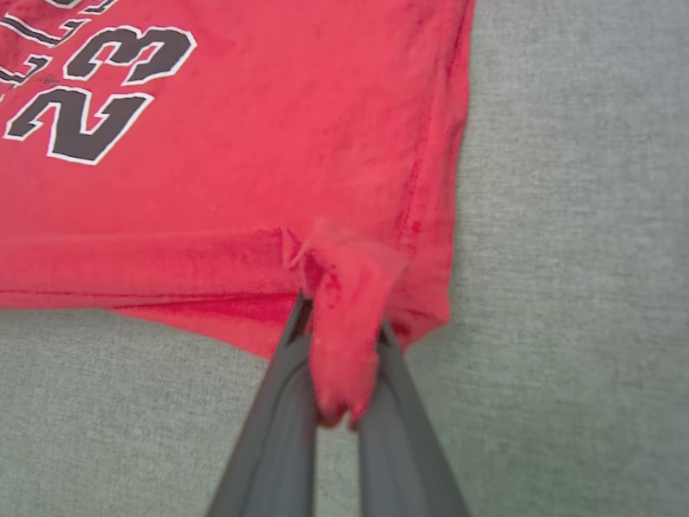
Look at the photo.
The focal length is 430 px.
Question: does pixel column 28, row 508 exceed 30 centimeters in distance from the camera
Answer in JSON.
Answer: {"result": false}

Question: what depth is pixel column 295, row 118 at
(Unit: cm) Answer in JSON.
Answer: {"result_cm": 17.2}

Question: In this image, which is closer: pixel column 206, row 13 or pixel column 646, row 174? Answer in JSON.
Answer: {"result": "pixel column 646, row 174"}

Question: I'd like the distance from the camera to pixel column 258, row 291. (Unit: cm) Answer in JSON.
Answer: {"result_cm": 14.0}

Question: Checking: how far is pixel column 573, row 364 from my camera right now? (Unit: cm) Answer in JSON.
Answer: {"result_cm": 12.3}

Question: distance from camera to pixel column 222, row 122? (Unit: cm) Answer in JSON.
Answer: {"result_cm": 17.9}

Question: If you measured straight from pixel column 573, row 364 to pixel column 222, row 122 with a ruler, what would you get? (Unit: cm) Answer in JSON.
Answer: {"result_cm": 15.8}

